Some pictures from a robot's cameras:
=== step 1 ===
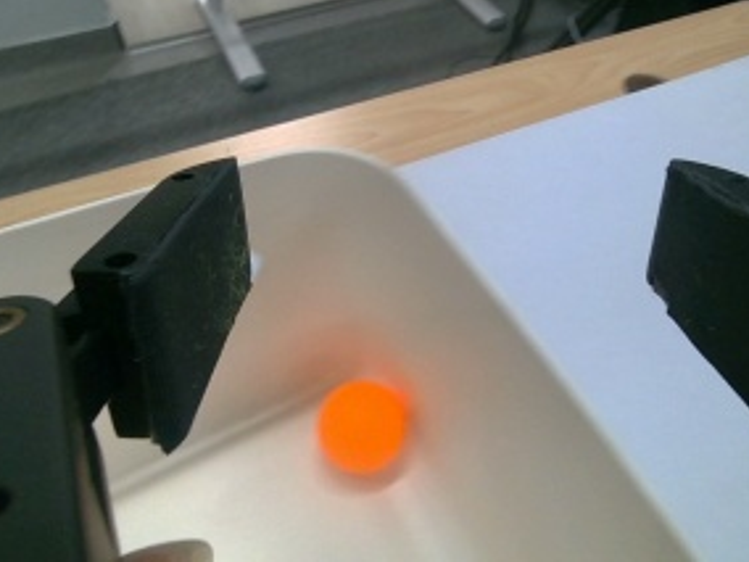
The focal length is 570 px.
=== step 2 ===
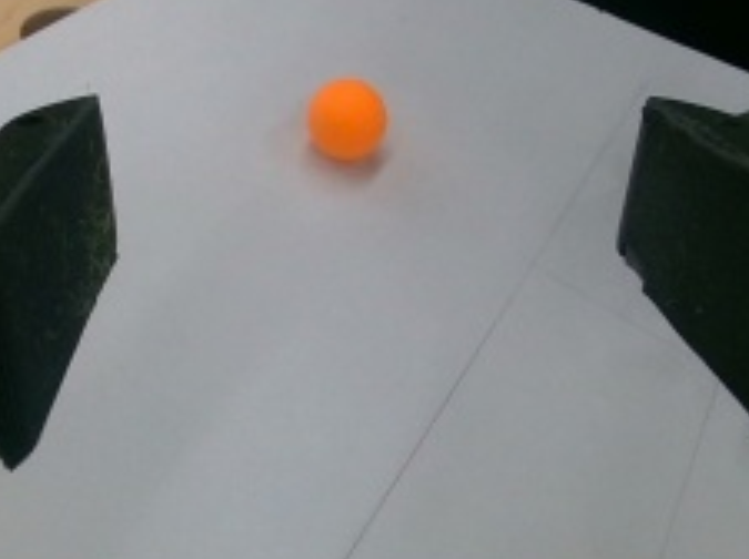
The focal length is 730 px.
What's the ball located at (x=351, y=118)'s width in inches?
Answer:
I'd put it at 1.5in.
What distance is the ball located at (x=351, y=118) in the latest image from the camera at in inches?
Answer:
Around 13.7in.
